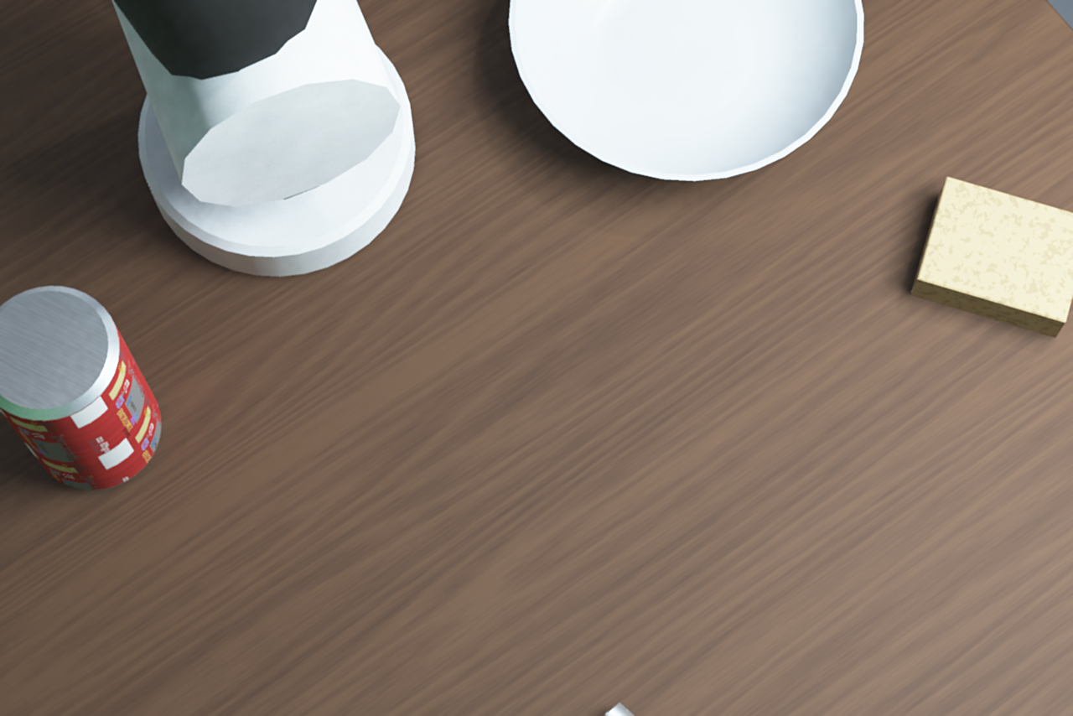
- Please give distance of the box @ x=998, y=257 from the point at x=79, y=152. Report lengths in cm.
- 49.1 centimetres or so.
- What's the length of the vector from the can @ x=75, y=389 to the point at x=762, y=122 (cm)?
- 39.7 centimetres
- If I drew a straight line from the point at x=717, y=269 to the point at x=720, y=79, how long would it be (cm)?
- Around 11.0 centimetres, point to point.
- Give the depth of the point at x=717, y=269 relative to the camera. Report lengths in cm.
- Roughly 112.5 centimetres.
